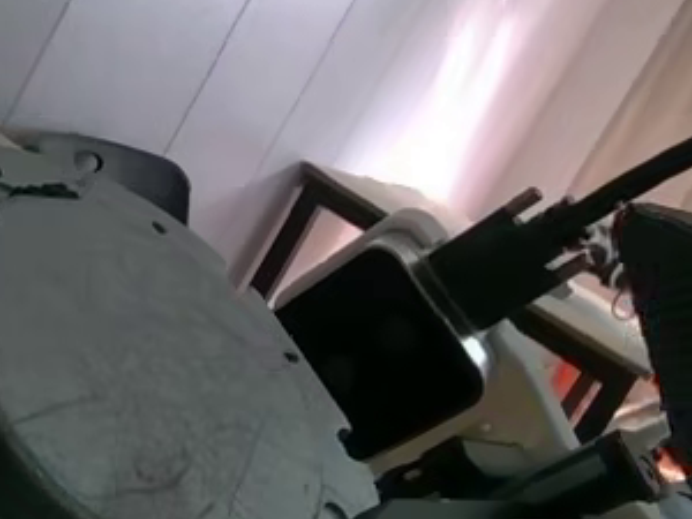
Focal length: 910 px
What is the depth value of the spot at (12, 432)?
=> Approximately 0.095 metres.
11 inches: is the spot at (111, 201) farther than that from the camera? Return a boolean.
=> false
